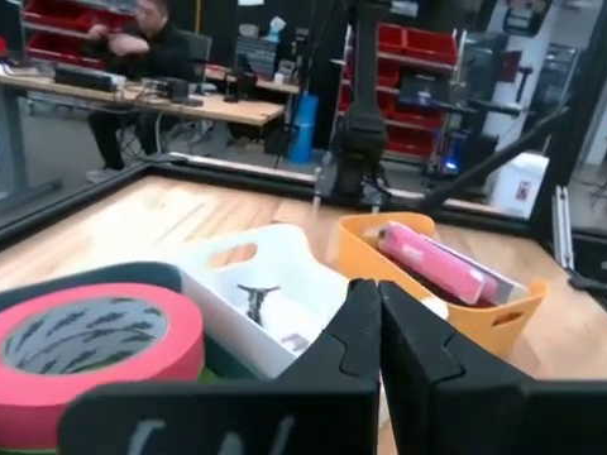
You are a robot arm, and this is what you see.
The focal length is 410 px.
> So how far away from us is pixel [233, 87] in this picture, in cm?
~268 cm.
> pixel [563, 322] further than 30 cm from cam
Yes.
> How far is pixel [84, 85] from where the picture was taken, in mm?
~2117 mm.
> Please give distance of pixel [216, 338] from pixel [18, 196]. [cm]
~293 cm.
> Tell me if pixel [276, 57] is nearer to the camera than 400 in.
Yes.
